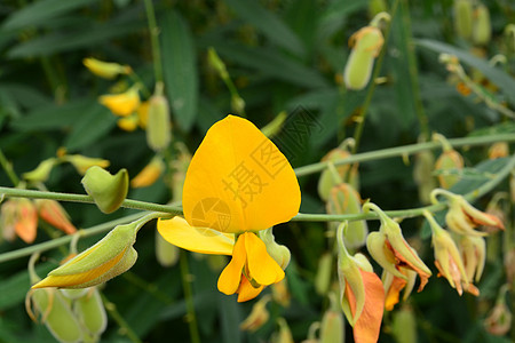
[request] the green unopened bud at [97, 261] or the seed pod at [158, 121] nearer to camera
[reply] The green unopened bud is closer to the camera.
[request] I'd like the real length of the seed pod at [158, 121], please.
[reply] I'd guess 26 mm.
[request] Confirm or deny: the green leaf at [180, 69] is wider than 29 mm. Answer yes or no.
[reply] no
[request] What would you say the width of the green unopened bud at [97, 261] is?
[reply] Approximately 8 mm.
